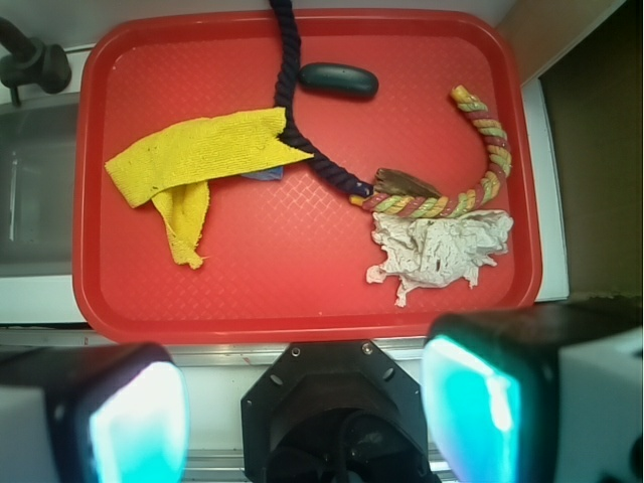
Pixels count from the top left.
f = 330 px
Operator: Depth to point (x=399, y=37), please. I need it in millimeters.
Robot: 317
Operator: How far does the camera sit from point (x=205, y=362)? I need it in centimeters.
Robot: 29.7
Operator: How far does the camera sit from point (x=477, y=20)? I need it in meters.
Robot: 0.303
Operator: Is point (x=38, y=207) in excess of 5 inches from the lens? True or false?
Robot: true
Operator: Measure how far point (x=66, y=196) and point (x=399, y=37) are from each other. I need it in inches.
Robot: 14.2
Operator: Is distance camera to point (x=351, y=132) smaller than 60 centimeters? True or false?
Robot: true
